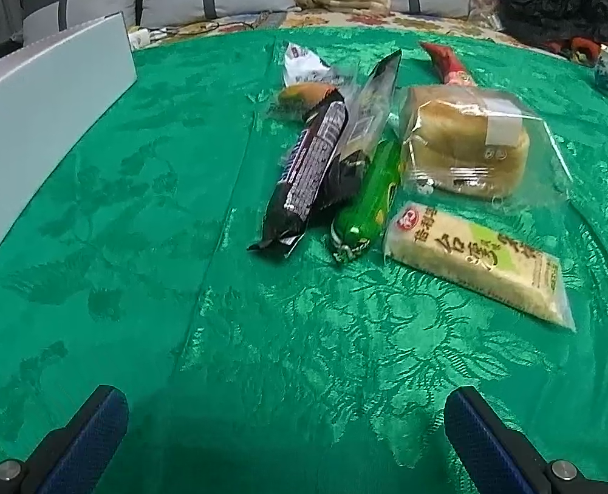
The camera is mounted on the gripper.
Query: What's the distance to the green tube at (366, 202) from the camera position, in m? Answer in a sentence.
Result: The range from the camera to the green tube at (366, 202) is 0.177 m.
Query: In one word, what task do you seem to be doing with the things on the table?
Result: Sorting
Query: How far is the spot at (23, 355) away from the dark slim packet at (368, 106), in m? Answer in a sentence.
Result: The 3D distance between the spot at (23, 355) and the dark slim packet at (368, 106) comes to 0.249 m.
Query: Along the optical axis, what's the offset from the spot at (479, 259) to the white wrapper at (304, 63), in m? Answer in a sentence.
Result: Taking the spot at (479, 259) as the reference, the white wrapper at (304, 63) is farther away by 0.152 m.
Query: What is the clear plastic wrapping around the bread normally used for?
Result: Keeping food fresh and clean
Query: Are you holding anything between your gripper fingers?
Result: No, there is nothing between the gripper fingers.
